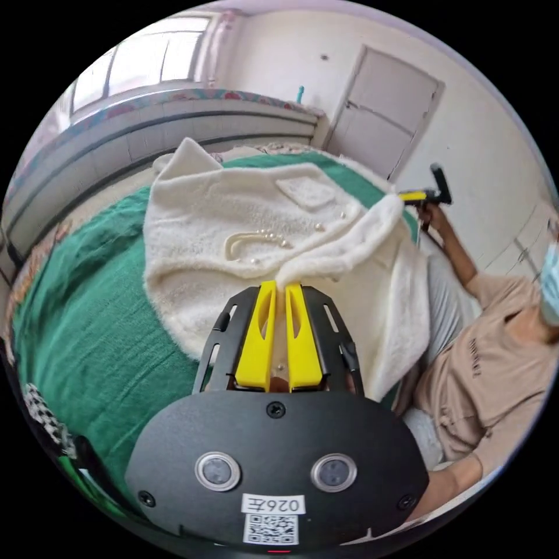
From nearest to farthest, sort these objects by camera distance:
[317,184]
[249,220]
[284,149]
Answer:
[249,220]
[317,184]
[284,149]

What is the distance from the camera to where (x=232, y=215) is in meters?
0.349

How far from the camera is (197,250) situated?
0.890 feet

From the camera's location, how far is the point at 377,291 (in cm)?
33.5

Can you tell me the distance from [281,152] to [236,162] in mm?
391

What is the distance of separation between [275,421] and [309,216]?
459mm

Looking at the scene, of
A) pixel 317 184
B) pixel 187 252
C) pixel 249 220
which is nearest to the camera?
pixel 187 252

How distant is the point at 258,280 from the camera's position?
272mm

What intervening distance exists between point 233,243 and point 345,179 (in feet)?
2.687

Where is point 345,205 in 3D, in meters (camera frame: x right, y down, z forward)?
(0.225, -0.277, 0.509)

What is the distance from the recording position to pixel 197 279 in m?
0.254

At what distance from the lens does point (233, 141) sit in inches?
45.55

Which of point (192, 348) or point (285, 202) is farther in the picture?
point (285, 202)

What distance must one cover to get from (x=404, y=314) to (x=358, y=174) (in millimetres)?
1067

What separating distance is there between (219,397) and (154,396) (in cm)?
22.7

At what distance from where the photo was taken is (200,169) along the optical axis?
0.359 m

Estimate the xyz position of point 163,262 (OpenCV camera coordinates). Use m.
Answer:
(-0.194, -0.036, 0.230)

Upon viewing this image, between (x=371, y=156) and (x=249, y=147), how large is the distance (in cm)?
229.3

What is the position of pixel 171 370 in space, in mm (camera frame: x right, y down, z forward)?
(-159, 124, 187)

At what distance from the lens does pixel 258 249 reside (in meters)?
0.321

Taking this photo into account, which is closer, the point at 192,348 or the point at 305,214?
the point at 192,348

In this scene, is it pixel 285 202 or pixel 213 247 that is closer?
pixel 213 247

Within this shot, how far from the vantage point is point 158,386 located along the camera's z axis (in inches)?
6.61
